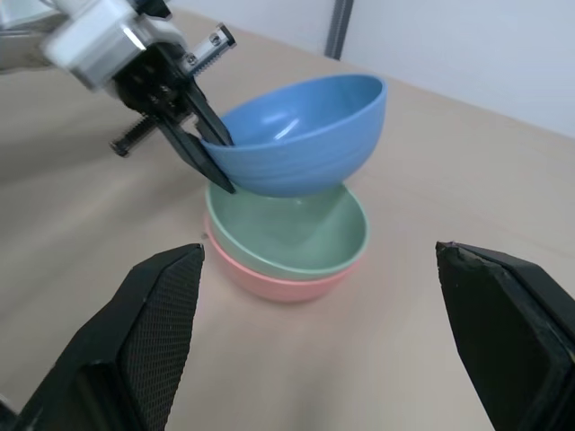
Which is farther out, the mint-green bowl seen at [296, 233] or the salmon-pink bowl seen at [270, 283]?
the mint-green bowl

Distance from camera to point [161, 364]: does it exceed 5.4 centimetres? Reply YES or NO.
YES

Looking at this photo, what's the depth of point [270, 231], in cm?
32.1 centimetres

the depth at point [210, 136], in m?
0.265 metres

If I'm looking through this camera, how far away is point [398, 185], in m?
0.431 metres

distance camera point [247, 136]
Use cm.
32.0 centimetres

